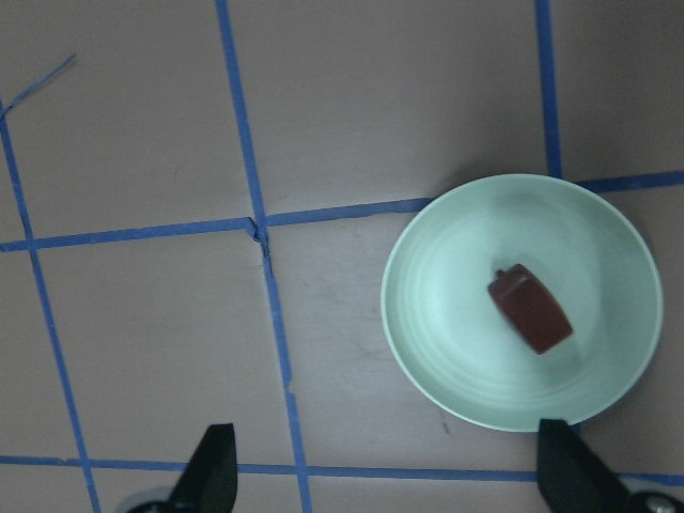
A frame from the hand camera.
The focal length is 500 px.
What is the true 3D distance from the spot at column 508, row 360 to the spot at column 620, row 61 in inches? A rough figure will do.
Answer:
roughly 9 inches
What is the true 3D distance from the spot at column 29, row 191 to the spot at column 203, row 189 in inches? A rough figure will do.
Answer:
roughly 7 inches
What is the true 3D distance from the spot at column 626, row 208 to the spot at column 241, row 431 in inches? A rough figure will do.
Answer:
roughly 15 inches
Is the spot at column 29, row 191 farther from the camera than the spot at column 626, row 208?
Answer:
yep
